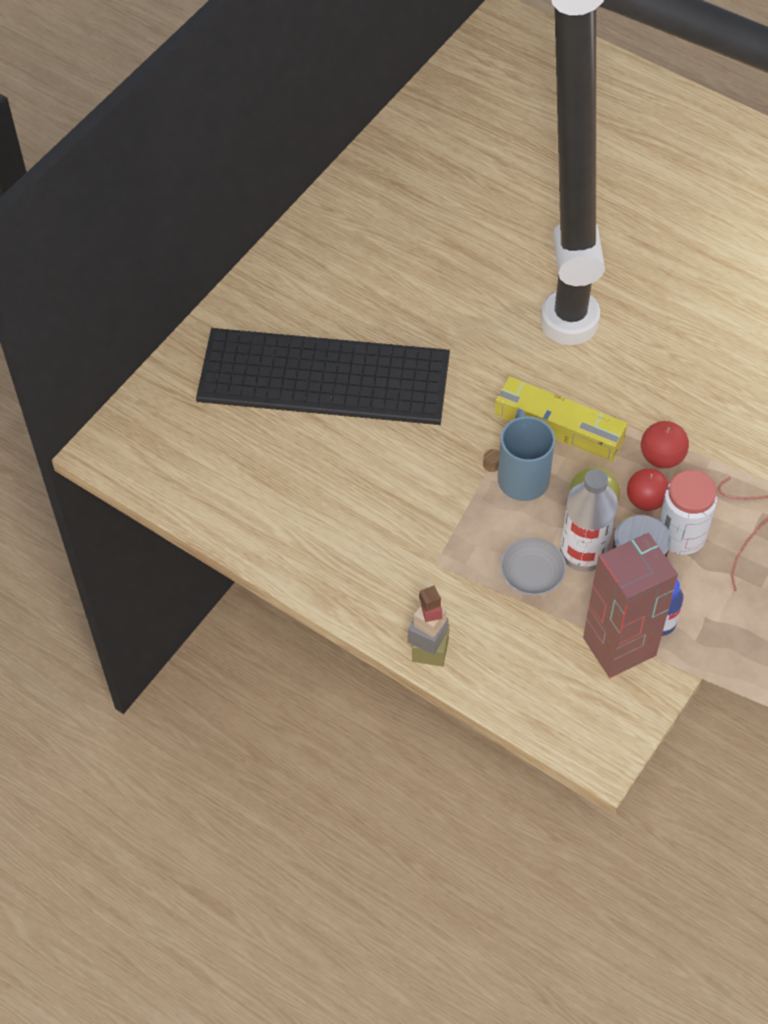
Question: Along the viewing direction, how far away is the box at x=563, y=418? Tell me briefly.
Answer: The distance between the lens and the box at x=563, y=418 is 8.3 feet.

Question: So how far away from us is the jar at x=689, y=510 in this picture? Tell me briefly.
Answer: The jar at x=689, y=510 has a depth from the camera of 7.7 feet.

Question: Calculate the distance from the cube at x=430, y=598 to the bottle at x=588, y=521. Tell me briefly.
Answer: The real-world distance between the cube at x=430, y=598 and the bottle at x=588, y=521 is approximately 0.8 feet.

